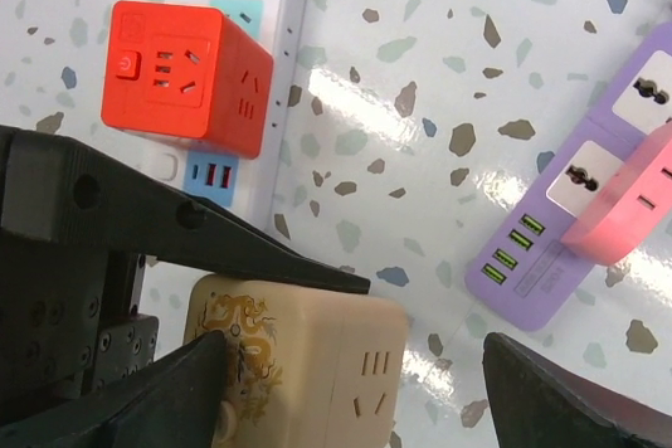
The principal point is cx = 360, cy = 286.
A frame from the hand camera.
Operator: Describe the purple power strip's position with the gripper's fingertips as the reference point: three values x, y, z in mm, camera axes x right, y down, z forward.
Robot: (85, -19, 104)
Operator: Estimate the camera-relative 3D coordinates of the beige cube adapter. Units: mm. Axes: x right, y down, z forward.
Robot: (-13, 19, 139)
